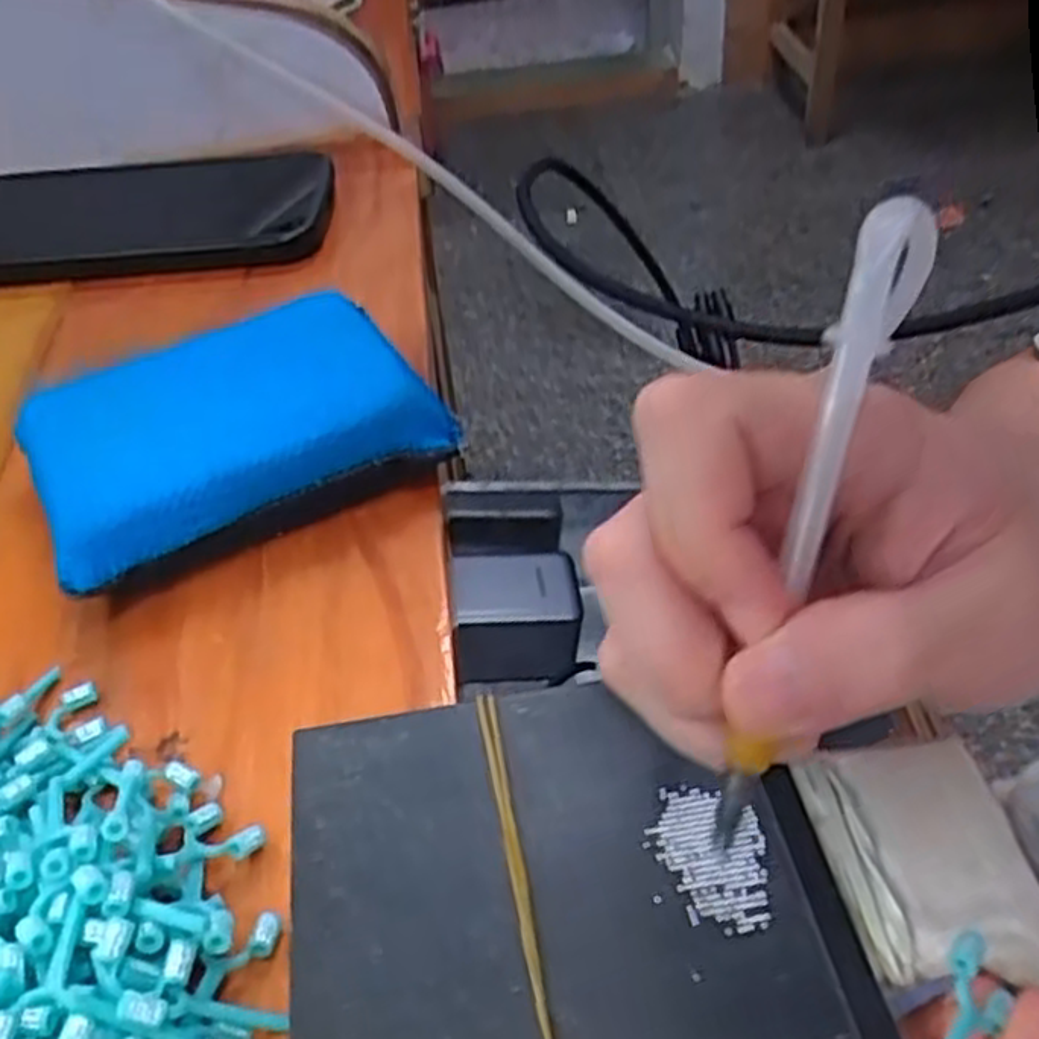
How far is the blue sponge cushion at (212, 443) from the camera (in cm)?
30.5
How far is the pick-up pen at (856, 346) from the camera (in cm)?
18.4
